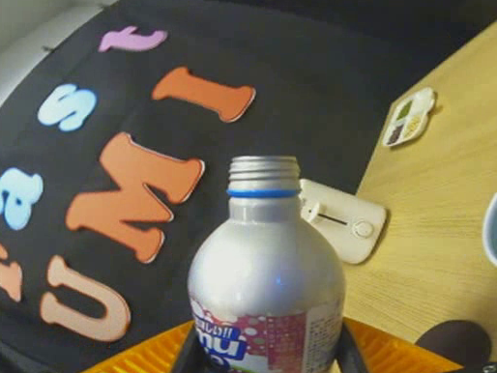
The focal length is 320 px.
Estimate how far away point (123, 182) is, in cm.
73.3
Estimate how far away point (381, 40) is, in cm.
72.3
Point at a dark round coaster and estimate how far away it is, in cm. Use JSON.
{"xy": [455, 340], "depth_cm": 20.9}
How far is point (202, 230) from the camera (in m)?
0.737
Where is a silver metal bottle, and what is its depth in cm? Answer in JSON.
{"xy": [264, 287], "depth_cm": 9.9}
